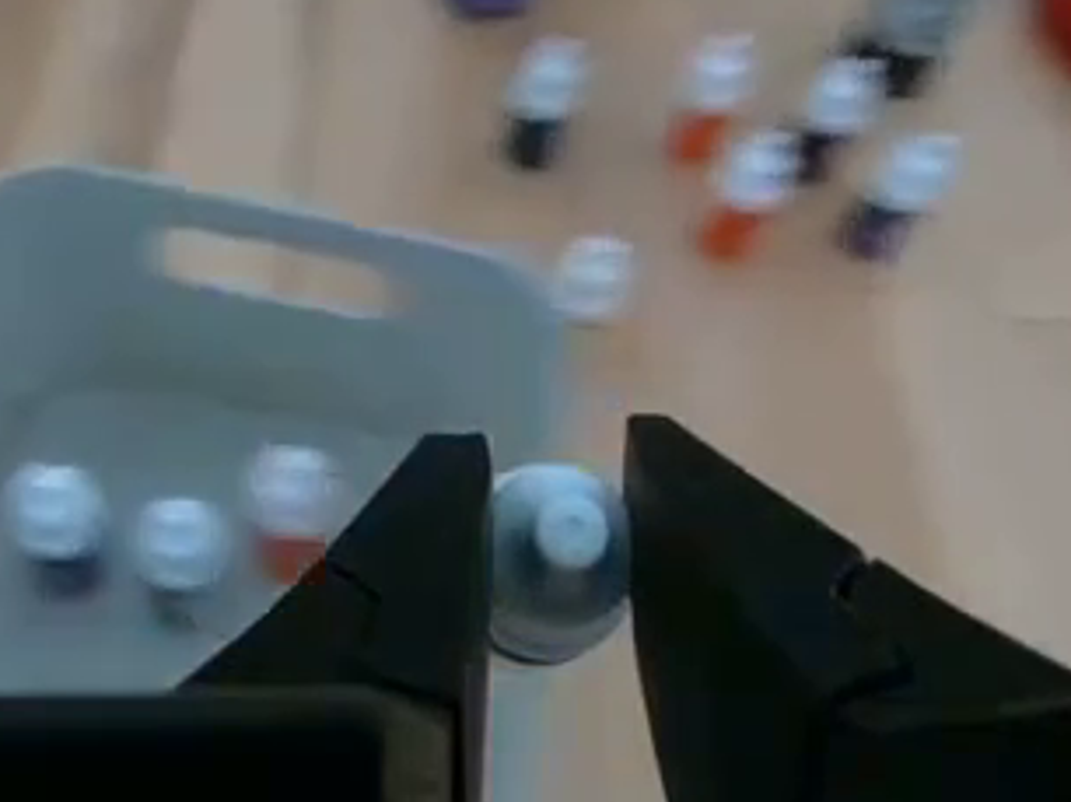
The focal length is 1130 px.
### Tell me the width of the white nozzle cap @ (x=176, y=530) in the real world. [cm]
~2.1 centimeters

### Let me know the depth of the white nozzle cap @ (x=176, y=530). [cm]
~25.8 centimeters

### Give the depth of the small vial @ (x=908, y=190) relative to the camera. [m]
~0.347 meters

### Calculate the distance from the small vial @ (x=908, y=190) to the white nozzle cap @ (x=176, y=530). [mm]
~238 millimeters

